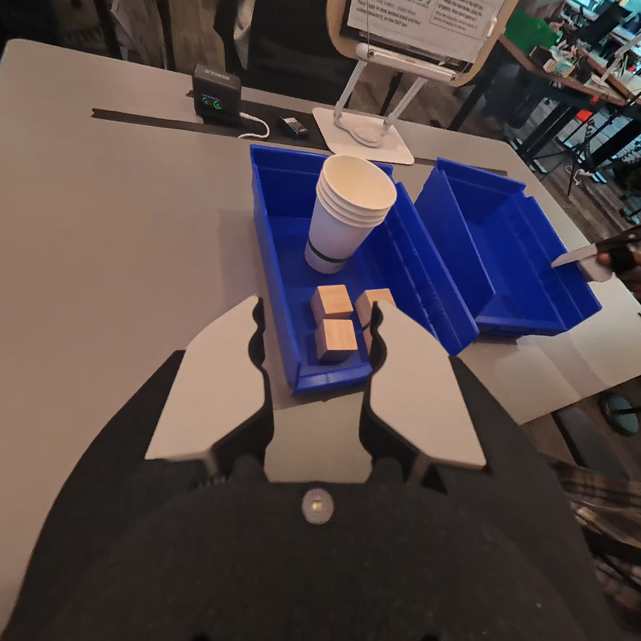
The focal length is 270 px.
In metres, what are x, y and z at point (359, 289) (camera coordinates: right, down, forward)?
(0.059, -0.047, 0.409)

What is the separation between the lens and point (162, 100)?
46.7 cm

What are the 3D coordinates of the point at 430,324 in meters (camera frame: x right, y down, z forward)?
(0.143, 0.005, 0.350)

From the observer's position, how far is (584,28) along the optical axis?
11.139 feet

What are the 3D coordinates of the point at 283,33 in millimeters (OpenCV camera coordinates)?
(-136, -1060, 994)

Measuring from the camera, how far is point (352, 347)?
0.314 meters

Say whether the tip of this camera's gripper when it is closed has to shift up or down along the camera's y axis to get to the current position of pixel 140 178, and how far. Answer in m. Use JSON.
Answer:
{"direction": "up", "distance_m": 0.191}

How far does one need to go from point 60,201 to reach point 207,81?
0.979 ft

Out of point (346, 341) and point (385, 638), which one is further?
point (346, 341)

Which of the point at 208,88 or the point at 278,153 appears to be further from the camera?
the point at 208,88

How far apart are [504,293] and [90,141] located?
28.49 inches

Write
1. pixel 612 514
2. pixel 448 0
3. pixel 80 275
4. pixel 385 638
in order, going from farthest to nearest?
pixel 448 0
pixel 612 514
pixel 80 275
pixel 385 638

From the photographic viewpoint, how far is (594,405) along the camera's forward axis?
5.021 feet

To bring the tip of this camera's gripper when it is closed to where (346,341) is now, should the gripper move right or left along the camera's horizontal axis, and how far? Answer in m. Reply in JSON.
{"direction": "right", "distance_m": 0.032}

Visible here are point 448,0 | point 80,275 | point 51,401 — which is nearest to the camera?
point 51,401

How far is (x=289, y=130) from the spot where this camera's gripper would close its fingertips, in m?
0.536

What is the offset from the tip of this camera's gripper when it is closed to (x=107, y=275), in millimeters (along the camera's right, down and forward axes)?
(-242, -42, 163)

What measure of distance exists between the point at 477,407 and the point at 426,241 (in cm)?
32.2

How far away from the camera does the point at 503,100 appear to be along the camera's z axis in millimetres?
2763

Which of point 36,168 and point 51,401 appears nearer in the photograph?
point 51,401

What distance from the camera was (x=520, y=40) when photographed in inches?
70.83

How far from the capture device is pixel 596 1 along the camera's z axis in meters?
3.775

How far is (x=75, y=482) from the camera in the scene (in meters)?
0.055

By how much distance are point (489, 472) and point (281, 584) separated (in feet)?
0.155

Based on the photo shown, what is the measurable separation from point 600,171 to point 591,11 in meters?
2.480

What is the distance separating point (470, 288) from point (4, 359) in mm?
520

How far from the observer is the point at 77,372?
10.09 inches
